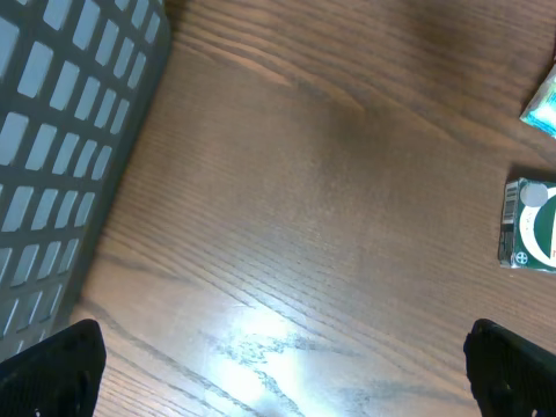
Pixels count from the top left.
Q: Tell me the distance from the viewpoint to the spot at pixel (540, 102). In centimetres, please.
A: about 26.5 centimetres
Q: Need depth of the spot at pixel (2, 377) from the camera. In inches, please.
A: about 2.5 inches
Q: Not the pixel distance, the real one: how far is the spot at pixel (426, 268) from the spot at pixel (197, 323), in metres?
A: about 0.189 metres
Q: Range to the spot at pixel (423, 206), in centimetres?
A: about 29.1 centimetres
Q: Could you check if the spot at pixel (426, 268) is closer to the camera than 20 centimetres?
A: no
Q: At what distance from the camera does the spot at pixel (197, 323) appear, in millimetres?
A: about 310 millimetres
